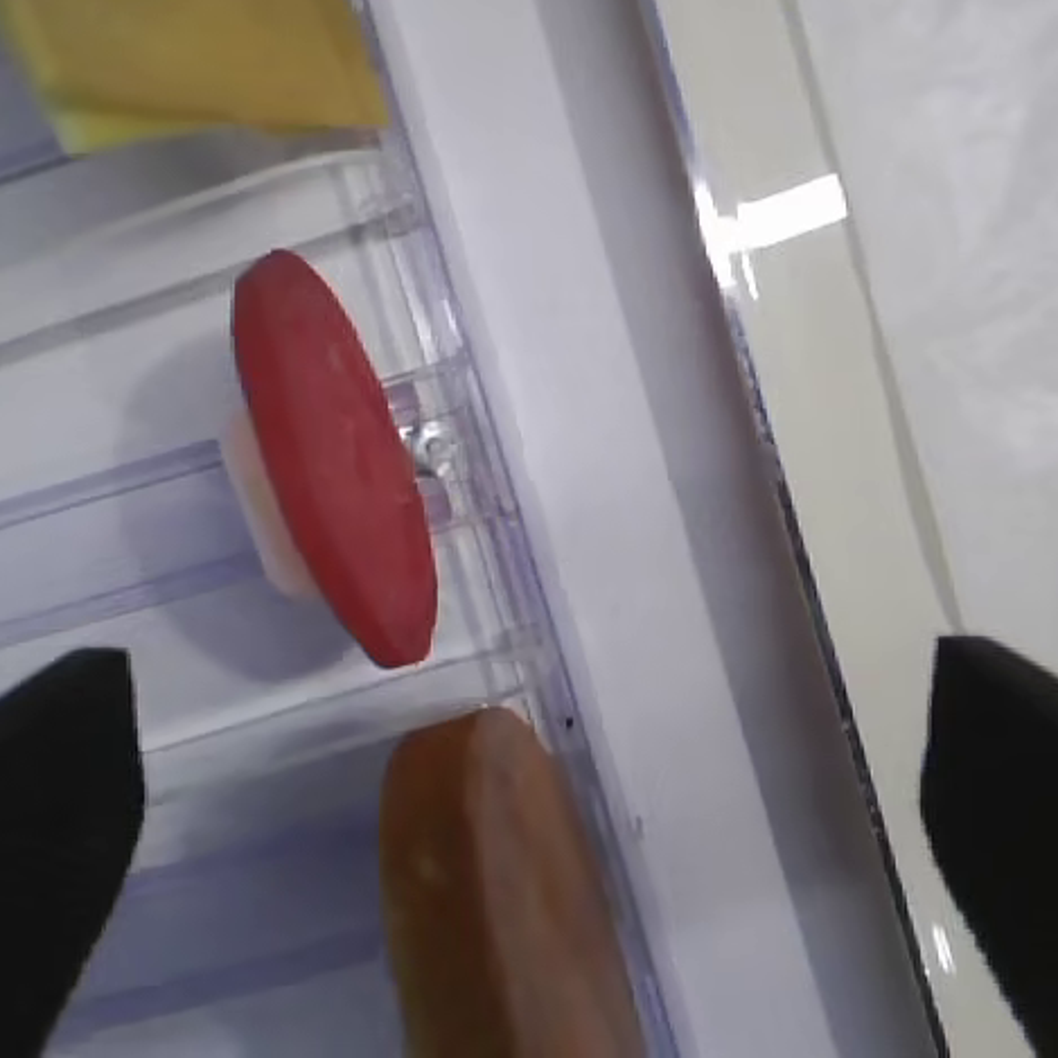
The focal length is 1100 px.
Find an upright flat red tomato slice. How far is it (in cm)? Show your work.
Location: (332, 488)
Opposite edges: (257, 260), (418, 662)
Size in the image = sqrt((418 - 257)**2 + (662 - 260)**2) = 433 px
Real size ~ 8.1 cm
Depth = focal length * real size / size in the image = 1100 * 8.1 / 433 = 20.6 cm
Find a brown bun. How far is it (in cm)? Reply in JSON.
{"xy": [490, 903], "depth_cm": 17.8}
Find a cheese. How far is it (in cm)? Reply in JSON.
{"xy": [174, 53], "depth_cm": 19.7}
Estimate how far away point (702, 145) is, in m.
0.250
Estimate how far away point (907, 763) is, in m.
0.256
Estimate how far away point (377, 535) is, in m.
0.207
